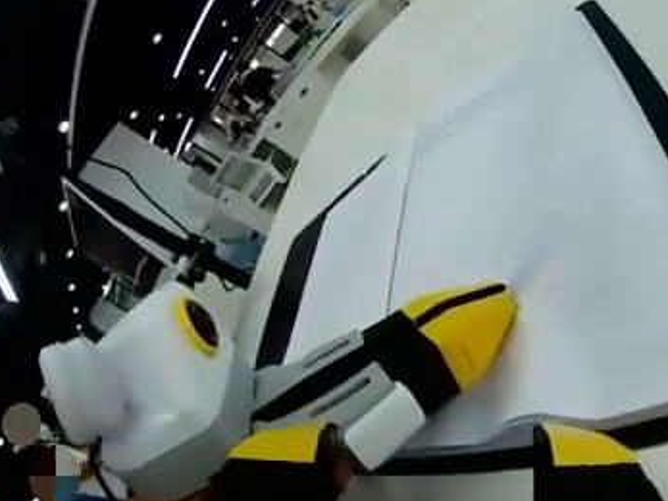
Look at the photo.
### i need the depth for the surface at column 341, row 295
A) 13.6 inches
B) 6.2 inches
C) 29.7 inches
A) 13.6 inches

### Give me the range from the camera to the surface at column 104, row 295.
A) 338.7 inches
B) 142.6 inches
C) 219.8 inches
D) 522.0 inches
C) 219.8 inches

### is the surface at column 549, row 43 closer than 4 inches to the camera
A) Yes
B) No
B) No

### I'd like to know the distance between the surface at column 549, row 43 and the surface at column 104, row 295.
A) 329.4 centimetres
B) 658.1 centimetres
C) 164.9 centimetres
B) 658.1 centimetres

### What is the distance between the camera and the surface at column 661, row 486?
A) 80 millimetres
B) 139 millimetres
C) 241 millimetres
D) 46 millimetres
A) 80 millimetres

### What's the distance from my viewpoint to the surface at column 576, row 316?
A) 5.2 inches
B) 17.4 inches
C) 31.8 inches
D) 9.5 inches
A) 5.2 inches

